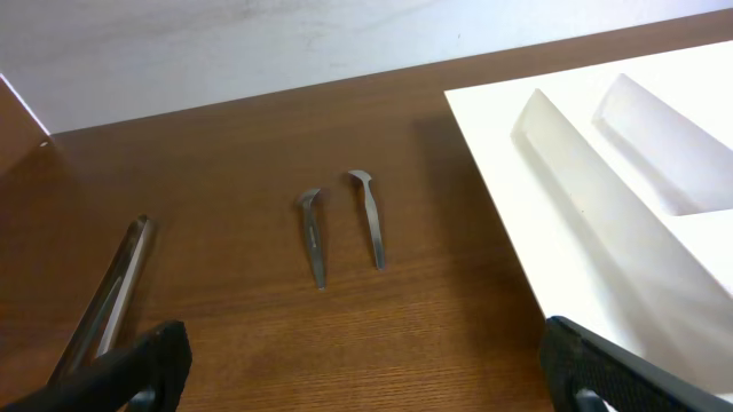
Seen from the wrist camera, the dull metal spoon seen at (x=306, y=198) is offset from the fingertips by 62 millimetres left.
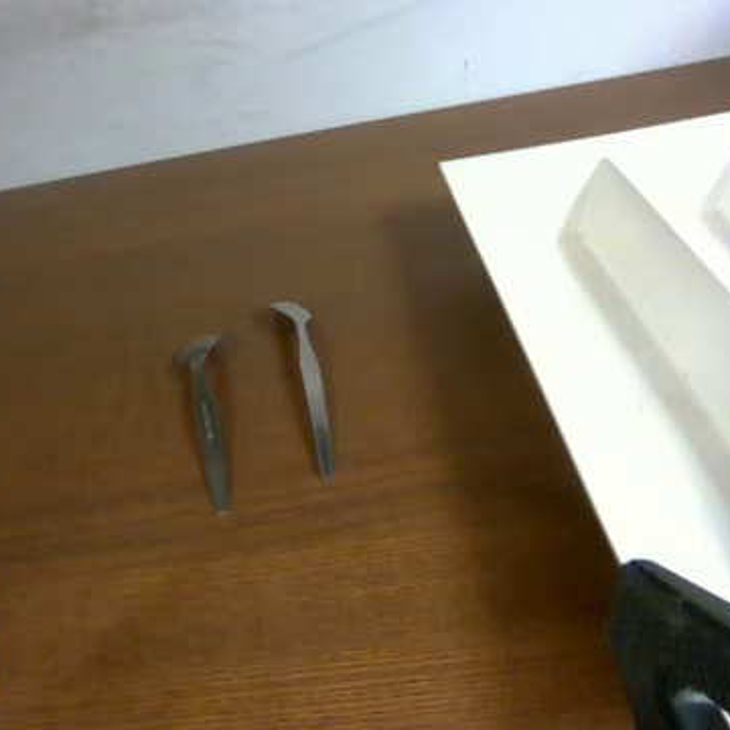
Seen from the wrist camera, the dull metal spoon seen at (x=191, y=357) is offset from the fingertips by 64 millimetres left.
